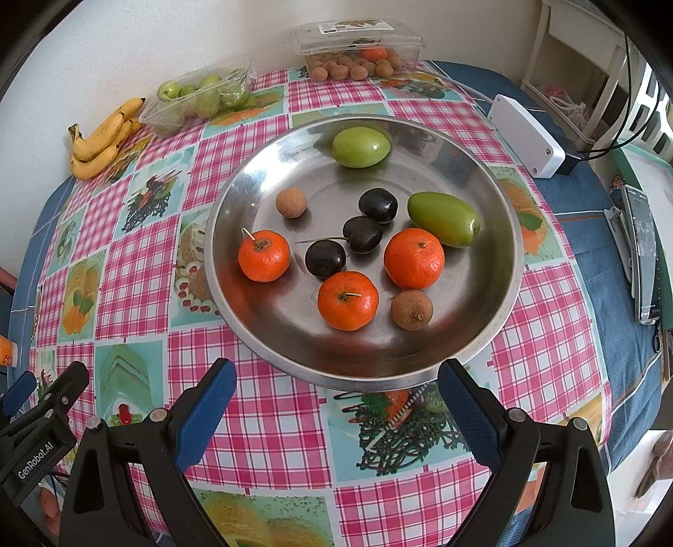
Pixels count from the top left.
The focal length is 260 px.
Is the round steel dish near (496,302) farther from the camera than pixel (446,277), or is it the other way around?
Pixel (446,277).
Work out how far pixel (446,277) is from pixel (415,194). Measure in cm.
Approx. 7 cm.
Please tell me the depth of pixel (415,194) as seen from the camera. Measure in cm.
Approx. 18 cm.
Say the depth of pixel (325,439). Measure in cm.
Approx. 15 cm.
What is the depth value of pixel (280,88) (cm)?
Approx. 30 cm.
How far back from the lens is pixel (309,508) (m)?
Approx. 0.13 m.
